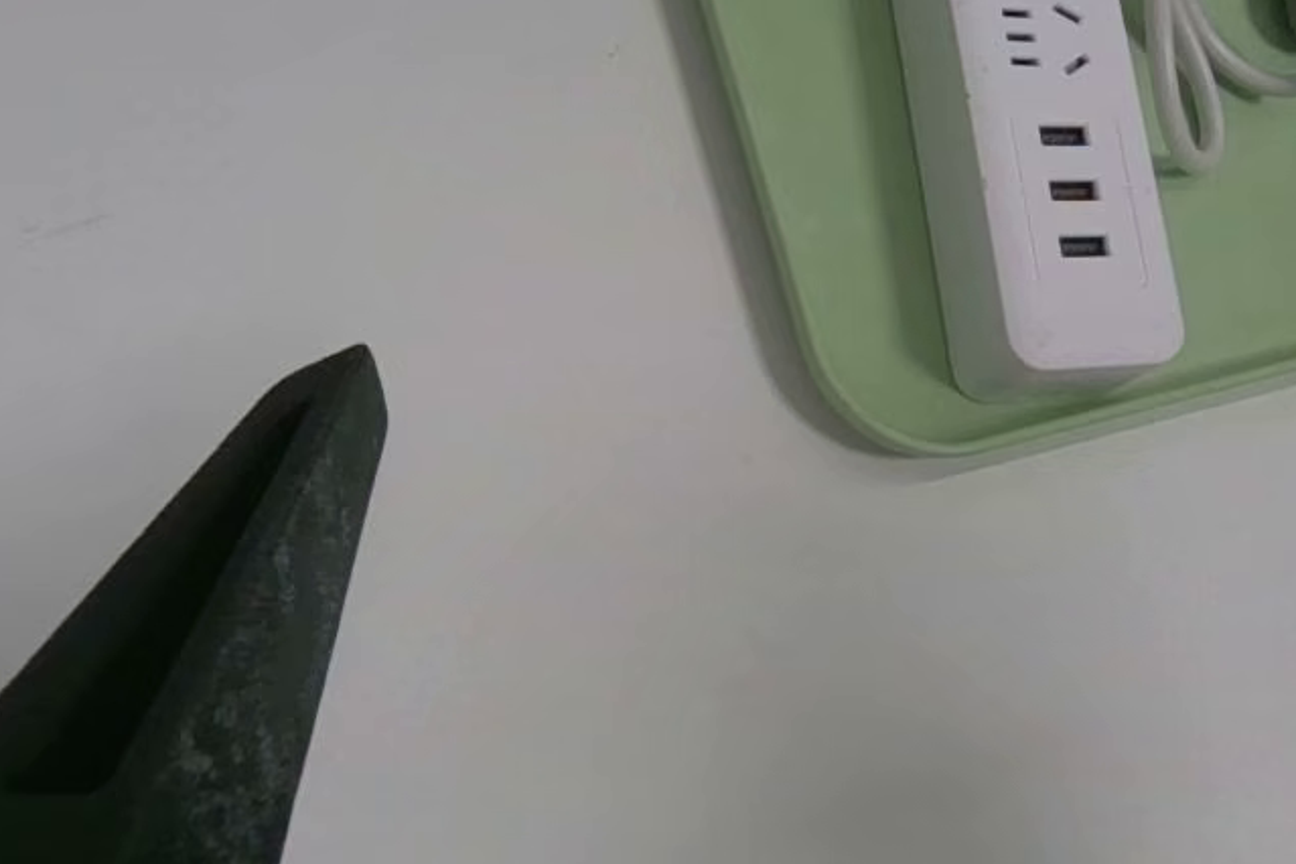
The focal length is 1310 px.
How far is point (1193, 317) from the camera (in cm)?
35.0
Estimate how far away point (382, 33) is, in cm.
30.1
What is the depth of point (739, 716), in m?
0.292
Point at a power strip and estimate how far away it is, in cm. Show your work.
Position in the image: (1057, 280)
Edge pixels: (901, 52), (1119, 16)
Apparent size = √((1119 - 901)² + (52 - 16)²) = 221 px
Physical size ≈ 5.4 cm
Depth = focal length × physical size / apparent size = 1310 × 5.4 / 221 = 32.0 cm
